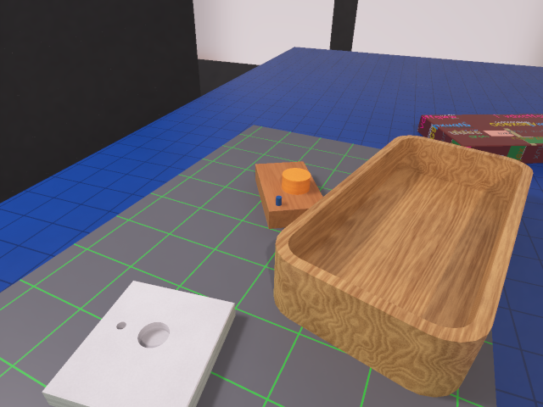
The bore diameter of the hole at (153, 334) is 0.014 m.
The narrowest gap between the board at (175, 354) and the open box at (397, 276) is 0.023 m.
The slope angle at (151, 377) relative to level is 0 degrees.
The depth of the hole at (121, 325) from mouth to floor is 0.005 m.
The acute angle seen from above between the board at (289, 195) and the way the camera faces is 10 degrees.
